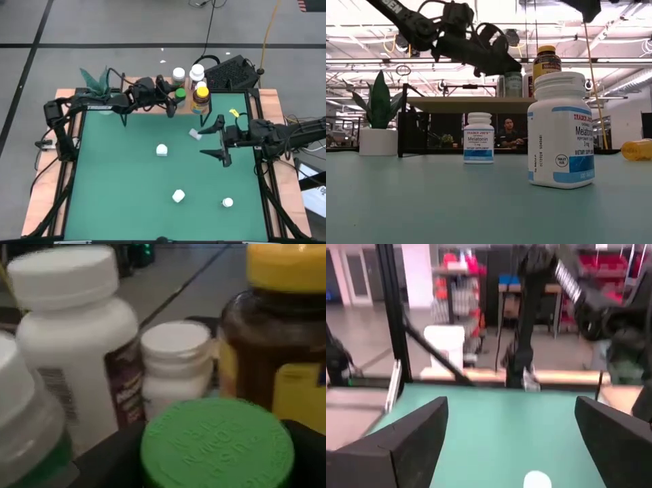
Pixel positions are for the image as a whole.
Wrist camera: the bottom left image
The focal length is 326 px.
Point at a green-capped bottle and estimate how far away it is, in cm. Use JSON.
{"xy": [218, 472], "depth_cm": 8.3}
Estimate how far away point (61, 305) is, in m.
0.147
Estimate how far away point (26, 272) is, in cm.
14.0
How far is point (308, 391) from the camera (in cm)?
12.9
